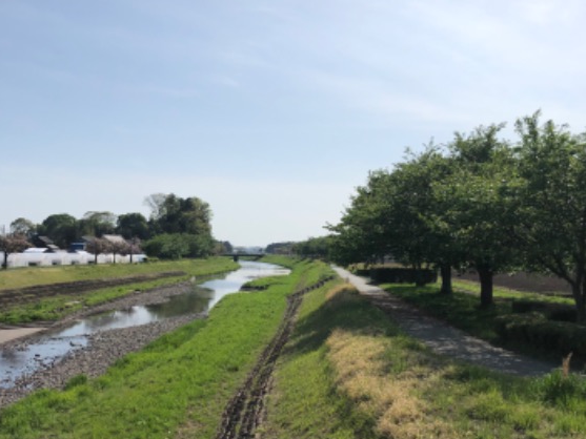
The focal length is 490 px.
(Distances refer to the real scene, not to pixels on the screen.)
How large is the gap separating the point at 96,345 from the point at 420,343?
19.1 m

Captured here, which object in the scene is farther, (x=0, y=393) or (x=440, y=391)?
(x=0, y=393)

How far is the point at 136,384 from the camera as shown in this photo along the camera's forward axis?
15741 mm

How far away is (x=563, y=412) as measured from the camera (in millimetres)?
7669

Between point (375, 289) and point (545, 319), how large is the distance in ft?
85.6

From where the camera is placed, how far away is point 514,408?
7831 millimetres

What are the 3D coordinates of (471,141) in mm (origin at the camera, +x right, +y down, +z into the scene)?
(10709, -4632, 31046)

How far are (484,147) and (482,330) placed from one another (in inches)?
575

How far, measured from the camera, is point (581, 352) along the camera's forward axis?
13.7m

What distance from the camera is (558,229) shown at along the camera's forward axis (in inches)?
673

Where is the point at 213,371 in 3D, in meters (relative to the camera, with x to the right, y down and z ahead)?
(-2.83, 5.38, 16.72)

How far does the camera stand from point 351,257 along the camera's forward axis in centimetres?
3059

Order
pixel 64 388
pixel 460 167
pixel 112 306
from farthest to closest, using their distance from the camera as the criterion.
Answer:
pixel 112 306 → pixel 460 167 → pixel 64 388

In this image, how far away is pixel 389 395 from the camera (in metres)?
9.33

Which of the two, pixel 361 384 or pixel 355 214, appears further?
pixel 355 214

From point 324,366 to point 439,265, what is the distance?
15.0 meters

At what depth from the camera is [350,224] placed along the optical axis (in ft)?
106

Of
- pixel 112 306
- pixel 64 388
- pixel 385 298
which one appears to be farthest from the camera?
pixel 112 306

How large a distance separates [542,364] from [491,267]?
9.58 meters

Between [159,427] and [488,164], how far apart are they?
18.4 metres

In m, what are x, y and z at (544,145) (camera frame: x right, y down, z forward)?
(8.71, -2.52, 18.15)

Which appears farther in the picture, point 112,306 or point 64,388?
point 112,306

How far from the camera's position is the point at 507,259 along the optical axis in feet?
66.4
